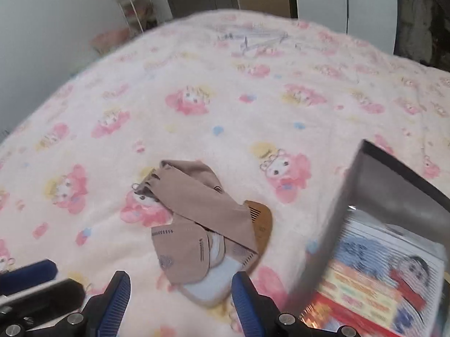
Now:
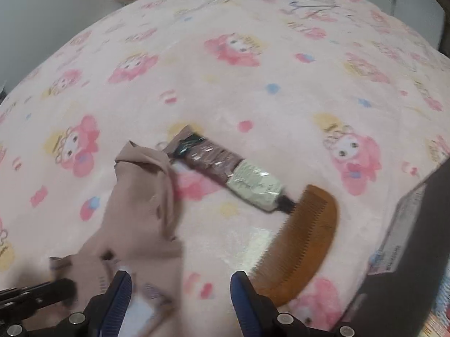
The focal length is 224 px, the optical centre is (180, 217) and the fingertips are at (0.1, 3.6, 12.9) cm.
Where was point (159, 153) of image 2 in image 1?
[133, 191]
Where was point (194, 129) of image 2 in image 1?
[158, 170]
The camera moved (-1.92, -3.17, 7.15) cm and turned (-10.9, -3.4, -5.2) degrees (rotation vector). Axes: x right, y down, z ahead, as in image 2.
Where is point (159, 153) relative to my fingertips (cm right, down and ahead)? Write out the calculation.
Same point in image 1: (133, 191)
Lens distortion: too large to triangulate
Depth ≈ 20.0 cm
Right of the camera ≈ -1.9 cm
Down from the camera ≈ -5.9 cm
Offset = (right, down, depth) − fingertips = (-1.9, -5.9, 20.0) − (0.1, 3.6, 12.9) = (-2.0, -9.5, 7.1) cm
Between the fingers? no
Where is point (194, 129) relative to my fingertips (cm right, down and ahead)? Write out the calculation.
Same point in image 1: (158, 170)
Lens distortion: too large to triangulate
Depth ≈ 23.0 cm
Right of the camera ≈ 1.6 cm
Down from the camera ≈ -9.6 cm
Offset = (right, down, depth) − fingertips = (1.6, -9.6, 23.0) − (0.1, 3.6, 12.9) = (1.5, -13.2, 10.1) cm
Between the fingers? no
